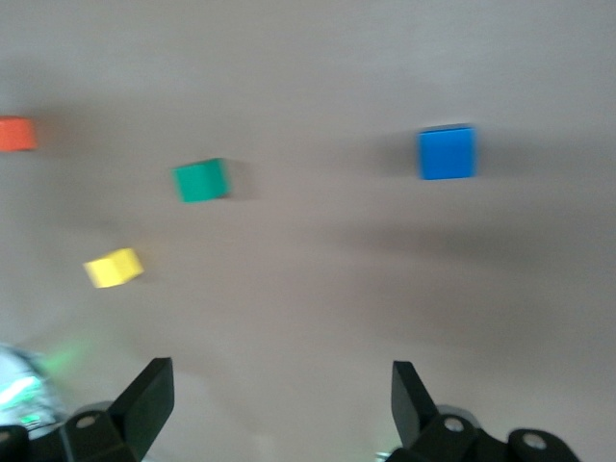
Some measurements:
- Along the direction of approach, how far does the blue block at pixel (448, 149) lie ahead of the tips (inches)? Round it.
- 9 inches
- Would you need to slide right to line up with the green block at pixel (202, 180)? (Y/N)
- N
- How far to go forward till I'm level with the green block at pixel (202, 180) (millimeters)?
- 340 millimeters
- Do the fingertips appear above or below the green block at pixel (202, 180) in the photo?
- below
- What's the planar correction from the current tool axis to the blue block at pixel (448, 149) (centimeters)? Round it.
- 15 centimeters to the right, then 12 centimeters up
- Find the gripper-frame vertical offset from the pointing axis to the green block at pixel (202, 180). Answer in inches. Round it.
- 4 inches up
